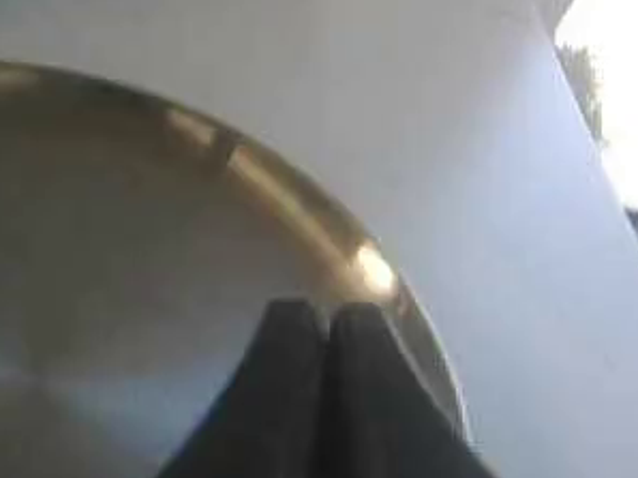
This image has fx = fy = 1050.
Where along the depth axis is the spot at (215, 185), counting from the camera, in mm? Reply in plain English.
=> Its depth is about 378 mm.
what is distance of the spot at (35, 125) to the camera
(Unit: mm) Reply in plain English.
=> I'd estimate 363 mm.
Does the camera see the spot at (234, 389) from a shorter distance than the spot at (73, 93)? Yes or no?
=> Yes
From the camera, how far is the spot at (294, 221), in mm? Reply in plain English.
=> It's about 381 mm away.
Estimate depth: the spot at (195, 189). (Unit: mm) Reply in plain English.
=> Close to 376 mm.
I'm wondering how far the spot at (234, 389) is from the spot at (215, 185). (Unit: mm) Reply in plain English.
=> approx 285 mm
